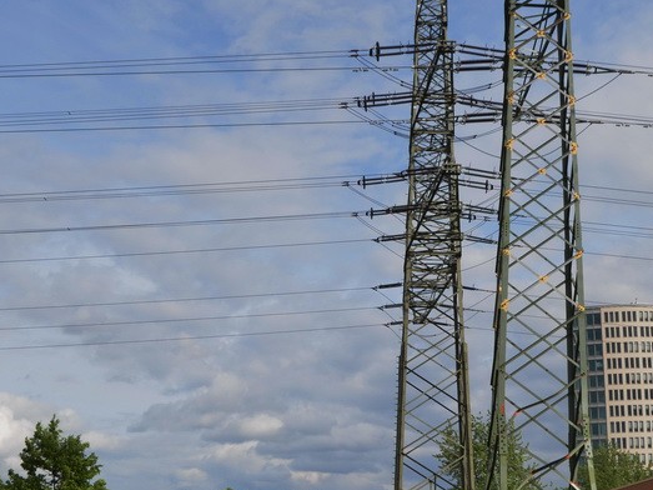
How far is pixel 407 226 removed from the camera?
3672 centimetres

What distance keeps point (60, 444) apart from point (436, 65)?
1883cm

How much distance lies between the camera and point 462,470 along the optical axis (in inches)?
1432

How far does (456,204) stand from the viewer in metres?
35.9

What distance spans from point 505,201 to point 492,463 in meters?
5.41

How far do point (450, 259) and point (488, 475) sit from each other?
15.8m

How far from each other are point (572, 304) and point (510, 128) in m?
4.03

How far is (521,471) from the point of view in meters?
66.0

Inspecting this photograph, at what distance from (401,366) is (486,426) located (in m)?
32.8

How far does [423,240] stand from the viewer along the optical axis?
36002 millimetres

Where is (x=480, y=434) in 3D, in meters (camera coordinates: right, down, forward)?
(9.79, 12.02, 65.32)

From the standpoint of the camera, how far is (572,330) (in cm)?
2112

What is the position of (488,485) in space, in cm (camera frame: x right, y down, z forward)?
(324, 478, 2046)

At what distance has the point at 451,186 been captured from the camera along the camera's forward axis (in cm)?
3622

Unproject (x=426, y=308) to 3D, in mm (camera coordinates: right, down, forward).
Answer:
(3484, 2188, 35735)

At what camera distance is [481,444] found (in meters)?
61.0

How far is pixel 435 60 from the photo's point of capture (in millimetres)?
36360
